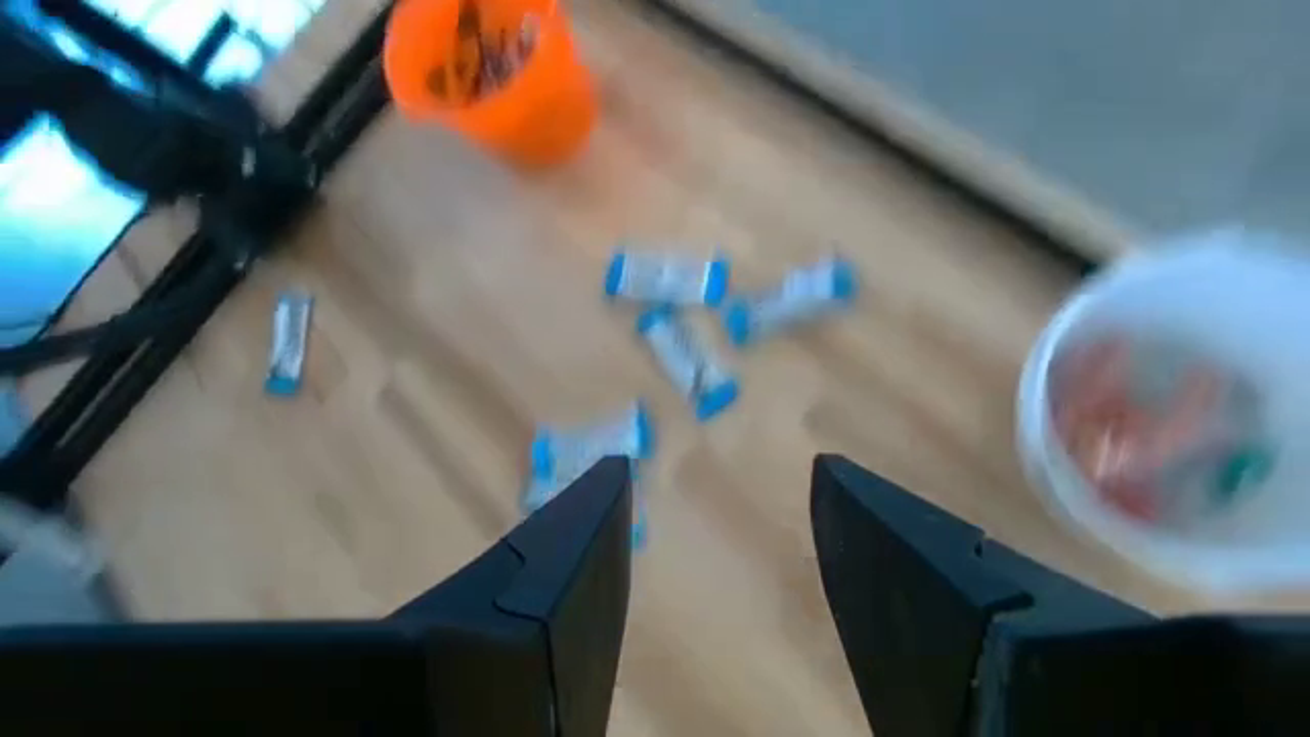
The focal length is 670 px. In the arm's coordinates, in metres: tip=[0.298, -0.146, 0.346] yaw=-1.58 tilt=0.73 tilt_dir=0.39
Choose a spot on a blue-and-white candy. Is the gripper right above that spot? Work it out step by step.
Blue-and-white candy: at (815, 289)
Where the gripper would land: (865, 551)
Gap right in the image ≈ -0.019 m
Gap up in the image ≈ 0.175 m
Image right, in the arm's axes = (cos(yaw), sin(yaw)) = (cos(-1.58), sin(-1.58)) = (-0.009, -1.000)
Image up, in the arm's axes = (-sin(yaw), cos(yaw)) = (1.000, -0.009)
Move = gap right × image right + gap up × image up = -0.019 × (-0.009, -1.000) + 0.175 × (1.000, -0.009) = (0.175, 0.017) m
Target = tip + move = (0.298, -0.146) + (0.175, 0.017) = (0.473, -0.129) m
Distance to move = √(0.175² + 0.017²) = 0.176 m
Lined up (within 0.02 m)? 0.176 ≥ 0.02, so no
